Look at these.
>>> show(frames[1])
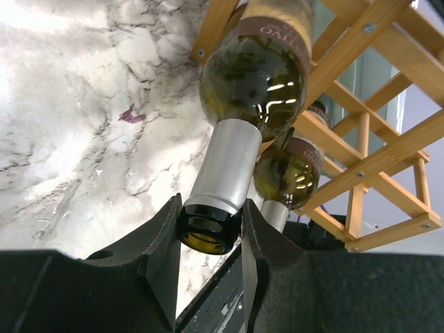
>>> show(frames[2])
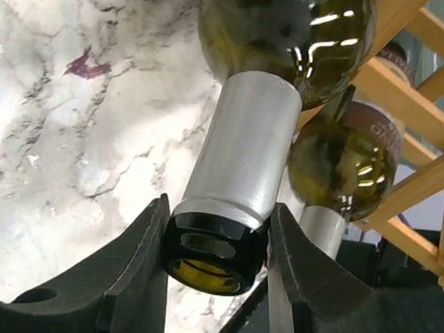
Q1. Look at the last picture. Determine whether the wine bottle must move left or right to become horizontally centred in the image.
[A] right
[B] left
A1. [B] left

